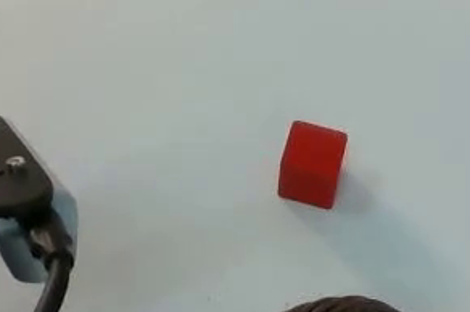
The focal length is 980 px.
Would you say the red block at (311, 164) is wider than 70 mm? no
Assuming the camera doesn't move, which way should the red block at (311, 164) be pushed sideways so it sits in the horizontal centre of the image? left
